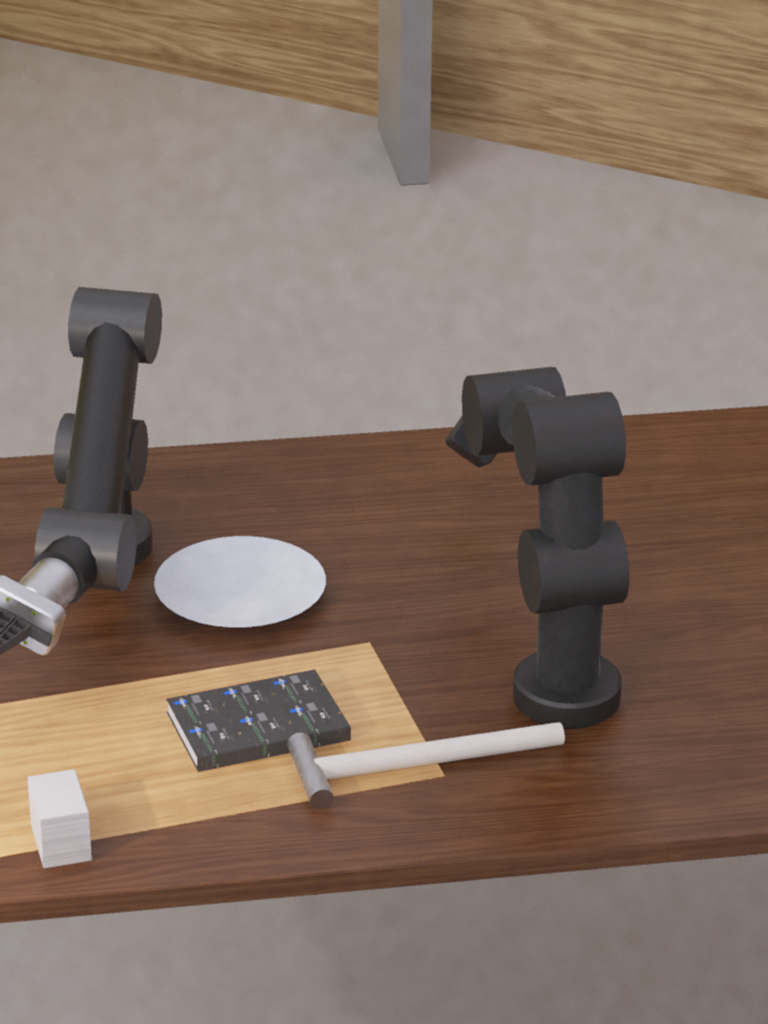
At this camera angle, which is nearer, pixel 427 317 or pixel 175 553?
pixel 175 553

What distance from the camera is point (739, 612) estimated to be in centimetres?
330.6

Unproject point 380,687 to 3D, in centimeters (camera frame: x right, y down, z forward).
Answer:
(-0.4, 20.5, 315.9)

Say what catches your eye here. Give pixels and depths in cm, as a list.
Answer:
- plate (240, 581): 335.2 cm
- hammer (409, 756): 300.6 cm

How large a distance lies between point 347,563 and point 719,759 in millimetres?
593

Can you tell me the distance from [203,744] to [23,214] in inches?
124.44

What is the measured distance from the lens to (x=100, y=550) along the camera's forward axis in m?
3.078

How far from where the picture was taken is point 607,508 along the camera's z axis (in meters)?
3.520

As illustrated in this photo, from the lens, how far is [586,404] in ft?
9.765

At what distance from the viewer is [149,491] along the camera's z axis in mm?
3550

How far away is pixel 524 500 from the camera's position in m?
3.536

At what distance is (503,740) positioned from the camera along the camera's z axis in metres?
3.031

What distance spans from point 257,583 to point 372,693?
27.5 centimetres

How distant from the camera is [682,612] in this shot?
130.11 inches

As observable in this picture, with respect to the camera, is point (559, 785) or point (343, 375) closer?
point (559, 785)

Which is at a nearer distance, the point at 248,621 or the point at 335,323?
the point at 248,621

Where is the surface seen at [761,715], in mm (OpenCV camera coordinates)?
(435, 235, 3116)

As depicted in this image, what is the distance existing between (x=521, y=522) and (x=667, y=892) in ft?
2.451
